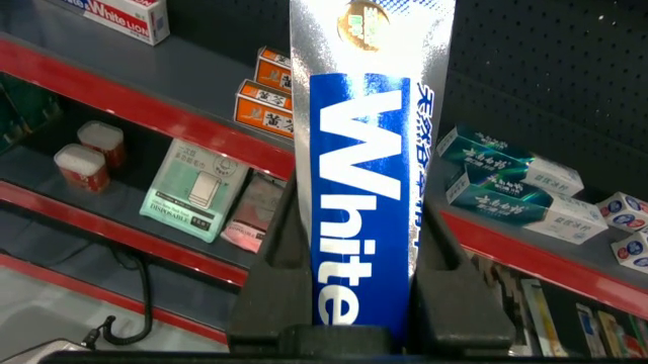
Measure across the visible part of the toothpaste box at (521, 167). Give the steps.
Physical span ≈ 22.1 cm
Edge pixels: (443, 138), (580, 189)
Apparent span = √((580 − 443)² + (189 − 138)²) = 146 px
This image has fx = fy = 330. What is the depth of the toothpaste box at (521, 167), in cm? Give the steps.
Distance from the camera = focal length × physical span ÷ apparent span = 330 × 22.1 ÷ 146 = 50.0 cm
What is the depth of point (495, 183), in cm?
42.8
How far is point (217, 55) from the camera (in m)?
0.505
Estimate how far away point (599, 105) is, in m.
0.600
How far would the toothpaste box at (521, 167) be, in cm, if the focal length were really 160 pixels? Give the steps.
Distance from the camera = focal length × physical span ÷ apparent span = 160 × 22.1 ÷ 146 = 24.2 cm
